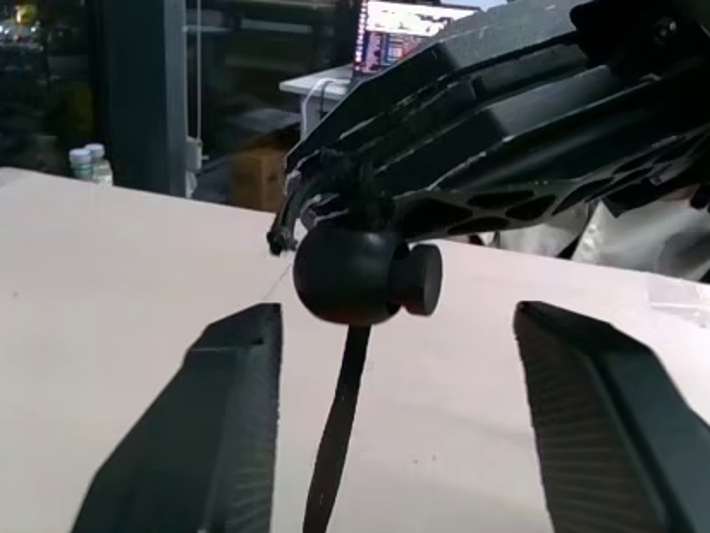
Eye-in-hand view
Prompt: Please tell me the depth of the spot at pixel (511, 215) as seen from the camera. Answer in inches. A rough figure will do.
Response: 5 inches.

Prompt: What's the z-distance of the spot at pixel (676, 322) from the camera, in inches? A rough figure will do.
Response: 23 inches or so.

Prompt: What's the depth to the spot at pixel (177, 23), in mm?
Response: It's roughly 1182 millimetres from the lens.

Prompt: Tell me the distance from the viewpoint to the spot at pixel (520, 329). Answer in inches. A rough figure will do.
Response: About 5 inches.

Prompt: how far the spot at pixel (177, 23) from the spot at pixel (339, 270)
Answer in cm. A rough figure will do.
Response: About 121 centimetres apart.

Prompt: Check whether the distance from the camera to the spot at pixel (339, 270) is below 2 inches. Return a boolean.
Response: False

